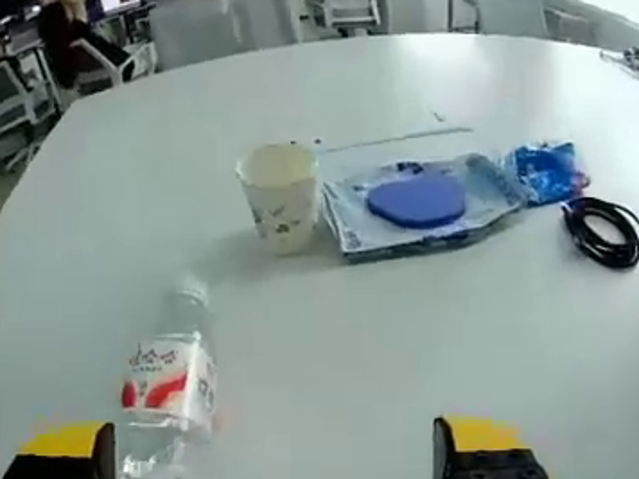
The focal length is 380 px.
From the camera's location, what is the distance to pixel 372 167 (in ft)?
1.439

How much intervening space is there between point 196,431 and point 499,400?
201mm

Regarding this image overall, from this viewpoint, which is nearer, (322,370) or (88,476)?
(88,476)

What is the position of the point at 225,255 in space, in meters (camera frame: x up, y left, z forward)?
(-0.015, 0.088, 0.347)

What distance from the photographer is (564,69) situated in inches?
32.43

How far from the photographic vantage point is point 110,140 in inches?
22.98

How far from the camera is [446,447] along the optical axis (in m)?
0.083

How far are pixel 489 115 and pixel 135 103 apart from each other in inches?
27.42

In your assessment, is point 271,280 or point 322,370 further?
point 271,280

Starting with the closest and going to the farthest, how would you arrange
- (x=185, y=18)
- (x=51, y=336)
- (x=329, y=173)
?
(x=51, y=336) < (x=329, y=173) < (x=185, y=18)

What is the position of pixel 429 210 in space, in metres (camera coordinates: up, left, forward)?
(0.029, -0.108, 0.361)

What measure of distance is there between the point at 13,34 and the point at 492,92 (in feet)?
11.750

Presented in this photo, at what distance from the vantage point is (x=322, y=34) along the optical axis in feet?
10.318

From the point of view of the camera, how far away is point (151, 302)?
30.8 centimetres

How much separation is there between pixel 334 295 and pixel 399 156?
0.763 feet

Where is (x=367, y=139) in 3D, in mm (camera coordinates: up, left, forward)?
(135, -66, 497)

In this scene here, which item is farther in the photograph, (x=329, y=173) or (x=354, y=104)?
(x=354, y=104)

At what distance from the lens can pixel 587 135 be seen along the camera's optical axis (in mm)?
518

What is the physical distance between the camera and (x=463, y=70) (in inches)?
28.70

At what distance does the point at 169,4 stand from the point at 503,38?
1.079 meters

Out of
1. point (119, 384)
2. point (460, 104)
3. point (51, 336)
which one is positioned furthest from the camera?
point (460, 104)

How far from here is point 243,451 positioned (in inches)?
8.38

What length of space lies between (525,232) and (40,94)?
3.144 meters
